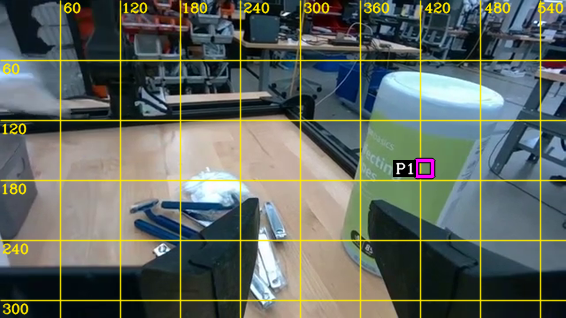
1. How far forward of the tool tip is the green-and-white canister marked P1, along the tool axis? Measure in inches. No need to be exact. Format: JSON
{"answer_in": 5}
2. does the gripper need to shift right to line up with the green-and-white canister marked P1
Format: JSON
{"answer": true}
